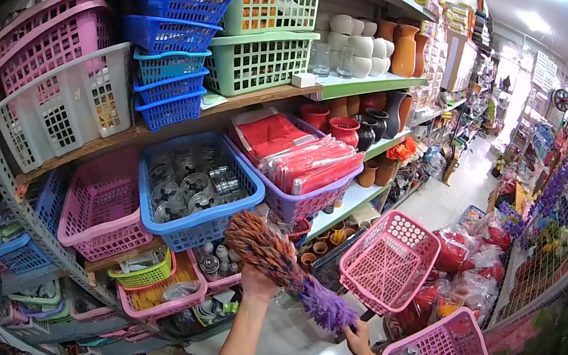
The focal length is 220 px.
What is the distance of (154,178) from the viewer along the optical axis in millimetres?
610

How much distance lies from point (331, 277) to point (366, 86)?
111.3 centimetres

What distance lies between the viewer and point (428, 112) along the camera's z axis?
130.4 cm

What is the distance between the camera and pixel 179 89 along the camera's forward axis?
0.326 meters

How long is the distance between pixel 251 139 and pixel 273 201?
0.649 feet

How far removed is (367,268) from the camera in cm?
86.6

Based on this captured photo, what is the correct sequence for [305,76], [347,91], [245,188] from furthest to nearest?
[347,91], [245,188], [305,76]

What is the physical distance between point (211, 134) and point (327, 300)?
60.4 centimetres

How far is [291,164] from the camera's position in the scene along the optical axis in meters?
0.562

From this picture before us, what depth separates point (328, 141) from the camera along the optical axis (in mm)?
666

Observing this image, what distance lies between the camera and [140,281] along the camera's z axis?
0.535 m

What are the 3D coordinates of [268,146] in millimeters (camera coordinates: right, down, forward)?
(-43, -87, 633)

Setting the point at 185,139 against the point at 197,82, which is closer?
the point at 197,82

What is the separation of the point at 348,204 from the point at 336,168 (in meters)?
0.785

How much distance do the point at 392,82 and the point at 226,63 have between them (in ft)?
2.616

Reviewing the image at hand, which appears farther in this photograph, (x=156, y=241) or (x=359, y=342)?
(x=156, y=241)

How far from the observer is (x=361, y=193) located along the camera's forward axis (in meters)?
1.392

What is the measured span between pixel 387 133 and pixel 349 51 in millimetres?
517

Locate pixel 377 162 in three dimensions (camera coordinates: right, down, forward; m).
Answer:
(0.578, -0.091, 1.305)

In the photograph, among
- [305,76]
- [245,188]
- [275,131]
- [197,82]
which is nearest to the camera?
[197,82]

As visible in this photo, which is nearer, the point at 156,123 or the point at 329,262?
the point at 156,123

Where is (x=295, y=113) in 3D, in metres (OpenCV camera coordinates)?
(0.058, -0.320, 1.091)

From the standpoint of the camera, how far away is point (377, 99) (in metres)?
1.047
